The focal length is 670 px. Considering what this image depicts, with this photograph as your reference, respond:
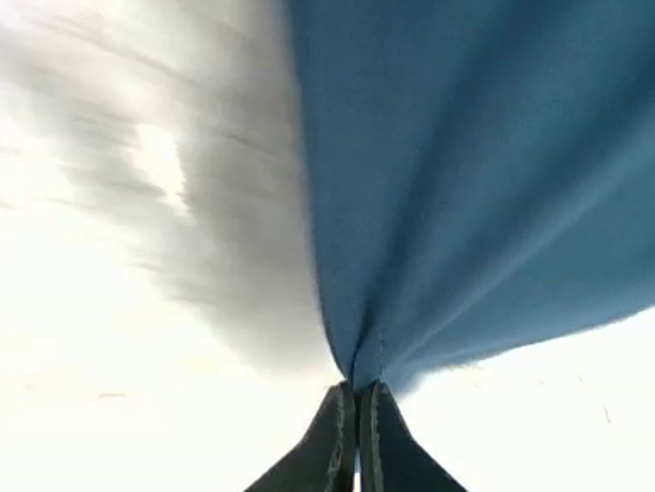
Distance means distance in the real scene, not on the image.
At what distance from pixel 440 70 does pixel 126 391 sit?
0.163 metres

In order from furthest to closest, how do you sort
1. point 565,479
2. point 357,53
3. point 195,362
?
point 565,479 > point 195,362 > point 357,53

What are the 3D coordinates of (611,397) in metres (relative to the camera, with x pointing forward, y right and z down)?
(0.282, 0.126, 0.067)

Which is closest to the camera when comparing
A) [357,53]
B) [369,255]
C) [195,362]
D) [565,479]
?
[357,53]

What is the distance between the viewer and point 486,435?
0.920 feet

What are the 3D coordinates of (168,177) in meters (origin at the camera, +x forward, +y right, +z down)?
(0.234, -0.054, -0.023)

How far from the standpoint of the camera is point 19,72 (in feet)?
0.723

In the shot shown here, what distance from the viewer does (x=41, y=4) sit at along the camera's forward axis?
0.708 feet

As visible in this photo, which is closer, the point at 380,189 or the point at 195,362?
the point at 380,189

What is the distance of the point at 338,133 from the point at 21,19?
0.338 ft

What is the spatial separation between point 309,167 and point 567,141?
0.086 meters

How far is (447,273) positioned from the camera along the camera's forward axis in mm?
229

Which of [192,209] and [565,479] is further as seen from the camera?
[565,479]

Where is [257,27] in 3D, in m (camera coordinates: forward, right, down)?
(0.224, -0.022, -0.070)

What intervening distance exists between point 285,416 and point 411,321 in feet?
0.240

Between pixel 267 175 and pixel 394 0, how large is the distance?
7.2 centimetres

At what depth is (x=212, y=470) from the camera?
270 mm

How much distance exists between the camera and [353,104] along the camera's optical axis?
215 millimetres

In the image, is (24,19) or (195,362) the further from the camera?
(195,362)

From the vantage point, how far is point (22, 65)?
220 millimetres

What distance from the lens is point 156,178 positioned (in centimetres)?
23.4

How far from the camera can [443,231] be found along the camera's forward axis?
22.5 centimetres

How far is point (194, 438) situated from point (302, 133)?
0.426 ft
